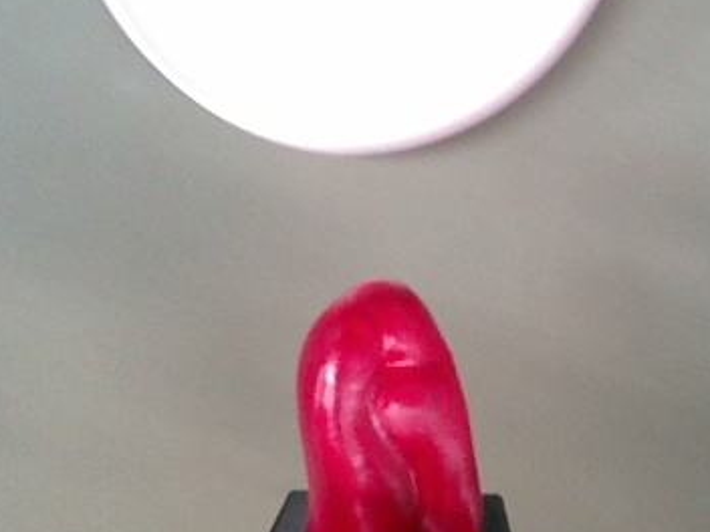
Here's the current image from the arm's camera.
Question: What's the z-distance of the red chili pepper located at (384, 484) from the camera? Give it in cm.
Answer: Roughly 12.2 centimetres

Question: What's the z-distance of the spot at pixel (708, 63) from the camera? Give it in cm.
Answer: Roughly 27.1 centimetres

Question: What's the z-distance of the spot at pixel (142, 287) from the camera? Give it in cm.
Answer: Roughly 35.4 centimetres

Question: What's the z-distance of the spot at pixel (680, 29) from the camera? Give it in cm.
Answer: Roughly 27.1 centimetres

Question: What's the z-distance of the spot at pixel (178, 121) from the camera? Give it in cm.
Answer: Roughly 33.0 centimetres

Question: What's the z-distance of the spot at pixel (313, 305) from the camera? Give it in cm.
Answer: Roughly 33.4 centimetres

